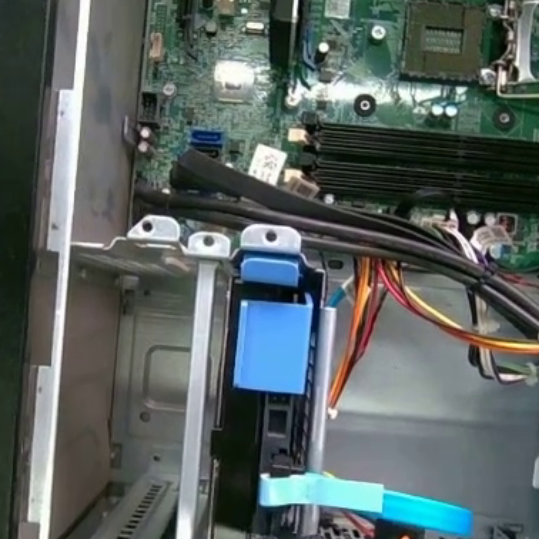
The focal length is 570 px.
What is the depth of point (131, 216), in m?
0.299
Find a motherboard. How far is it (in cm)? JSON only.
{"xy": [344, 93], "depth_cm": 30.2}
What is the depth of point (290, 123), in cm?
30.3
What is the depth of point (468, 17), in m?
0.299
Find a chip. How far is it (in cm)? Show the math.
Pixel: (445, 34)
Opposite edges: (406, 39), (482, 45)
Size in the image = √((482 - 406)² + (45 - 39)²) = 76 px
True size ≈ 4.1 cm
Depth = focal length × true size / size in the image = 570 × 4.1 / 76 = 30.8 cm
